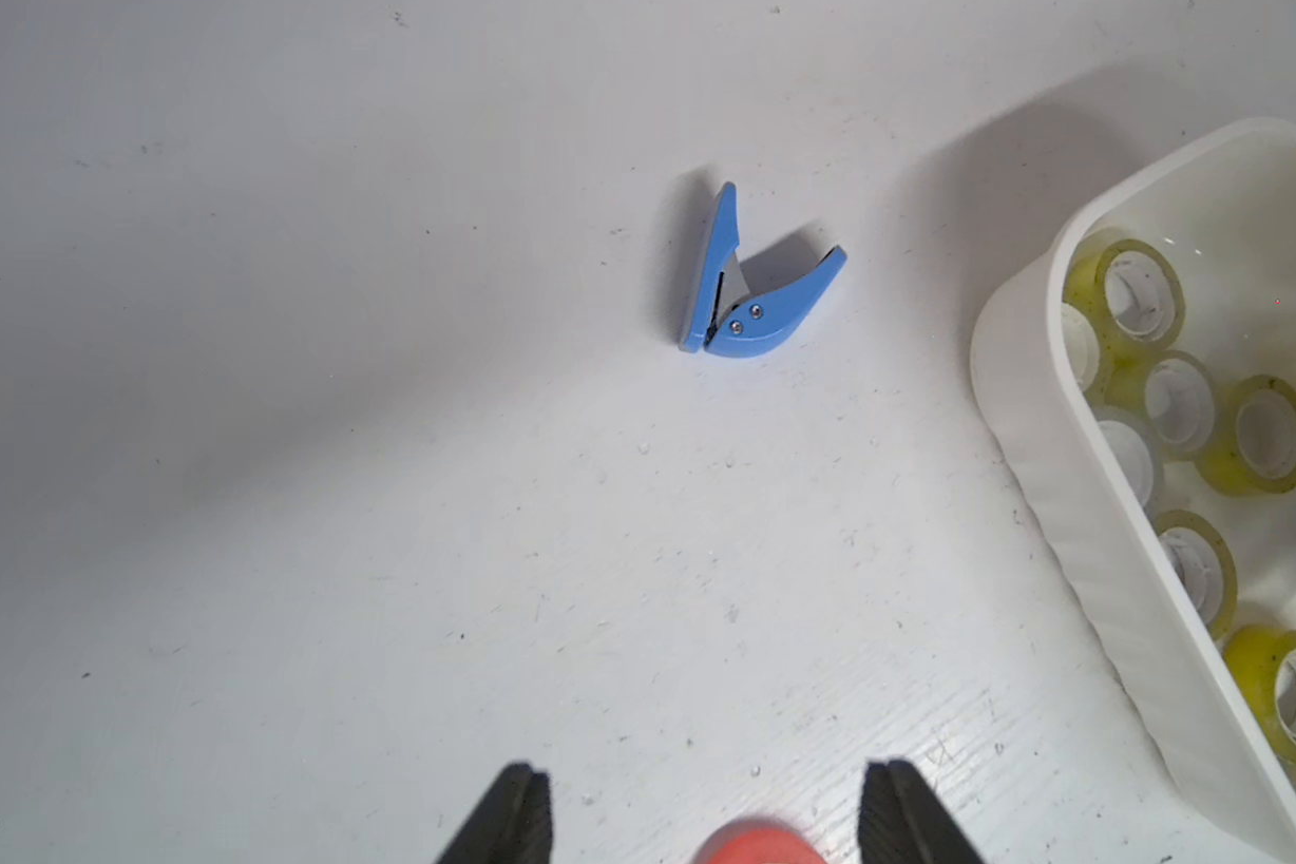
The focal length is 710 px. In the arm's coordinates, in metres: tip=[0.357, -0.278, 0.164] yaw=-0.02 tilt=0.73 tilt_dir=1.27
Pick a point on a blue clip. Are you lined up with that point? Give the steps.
Blue clip: at (740, 324)
Where the gripper would land if lowered straight down: (603, 653)
Gap right in the picture ≈ 0.042 m
Gap up in the picture ≈ 0.103 m
Picture right, in the arm's axes = (cos(yaw), sin(yaw)) = (cos(-0.02), sin(-0.02)) = (1.000, -0.020)
Picture up, in the arm's axes = (-sin(yaw), cos(yaw)) = (0.020, 1.000)
Move = gap right × picture right + gap up × picture up = 0.042 × (1.000, -0.020) + 0.103 × (0.020, 1.000) = (0.044, 0.102) m
Goal = tip + move = (0.357, -0.278) + (0.044, 0.102) = (0.401, -0.176) m
Length of the move = √(0.044² + 0.102²) = 0.111 m
Lined up (within 0.02 m)? 0.111 ≥ 0.02, so no
